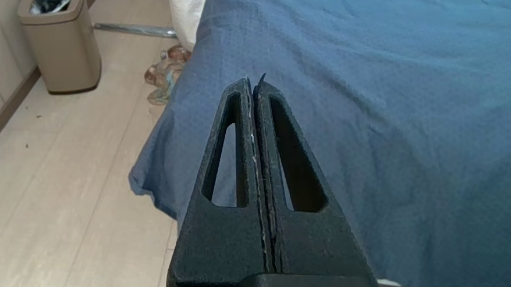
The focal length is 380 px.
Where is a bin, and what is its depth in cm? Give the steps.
Location: (56, 21)
Edge pixels: (30, 45), (92, 30)
Apparent size = sqrt((92 - 30)^2 + (45 - 30)^2) = 64 px
Real size ≈ 19.4 cm
Distance from the camera = focal length * real size / apparent size = 380 * 19.4 / 64 = 115.2 cm
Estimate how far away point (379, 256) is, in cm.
46.0
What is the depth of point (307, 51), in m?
0.449
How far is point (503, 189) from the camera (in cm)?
39.5
